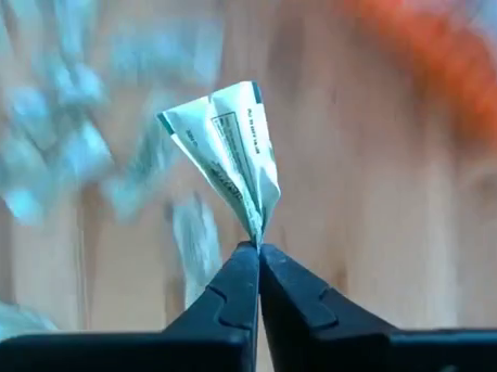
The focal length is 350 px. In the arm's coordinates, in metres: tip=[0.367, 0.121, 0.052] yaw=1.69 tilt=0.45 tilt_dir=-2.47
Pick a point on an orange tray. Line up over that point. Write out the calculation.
Orange tray: at (447, 55)
Where the gripper would land: (281, 237)
Error right in the image ≈ 0.070 m
Error up in the image ≈ 0.079 m
Image right, in the arm's axes = (cos(yaw), sin(yaw)) = (cos(1.69), sin(1.69)) = (-0.119, 0.993)
Image up, in the arm's axes = (-sin(yaw), cos(yaw)) = (-0.993, -0.119)
Move = error right × image right + error up × image up = 0.070 × (-0.119, 0.993) + 0.079 × (-0.993, -0.119) = (-0.087, 0.060) m
Goal = tip + move = (0.367, 0.121) + (-0.087, 0.060) = (0.280, 0.181) m
Length of the move = √((-0.087)² + 0.060²) = 0.106 m
Lined up before the move (within 0.02 m)? 0.106 ≥ 0.02, so no
